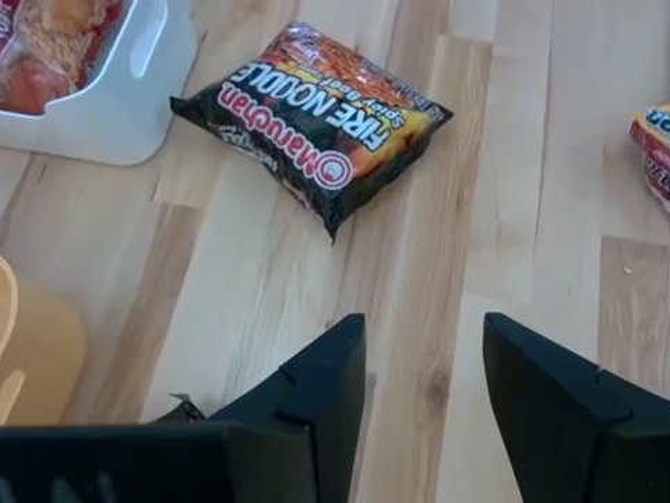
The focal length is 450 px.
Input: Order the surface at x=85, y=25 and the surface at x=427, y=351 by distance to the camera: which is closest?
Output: The surface at x=427, y=351
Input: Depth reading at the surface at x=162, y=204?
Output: Approximately 31.6 centimetres
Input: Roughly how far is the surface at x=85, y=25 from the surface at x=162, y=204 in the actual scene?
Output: Approximately 13.7 centimetres
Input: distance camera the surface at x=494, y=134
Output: Approximately 31.7 centimetres
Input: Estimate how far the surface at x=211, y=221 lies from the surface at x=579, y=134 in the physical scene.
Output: Approximately 26.7 centimetres
